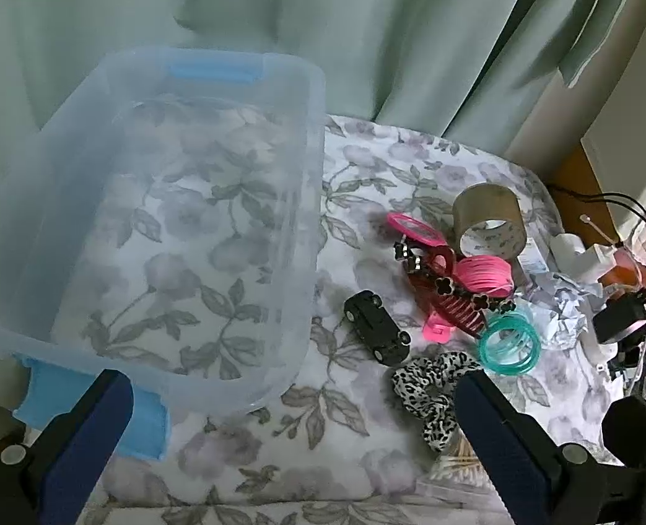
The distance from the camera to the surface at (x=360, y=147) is 20 inches.
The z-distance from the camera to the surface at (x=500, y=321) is 13 inches.
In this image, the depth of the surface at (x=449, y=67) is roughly 17 inches.
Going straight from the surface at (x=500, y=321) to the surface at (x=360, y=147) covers 12 inches.
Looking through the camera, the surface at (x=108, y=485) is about 9 inches away.
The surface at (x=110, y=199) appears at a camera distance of 15 inches.
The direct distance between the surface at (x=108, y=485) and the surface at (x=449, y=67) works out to 23 inches.
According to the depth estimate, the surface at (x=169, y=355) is 12 inches from the camera.
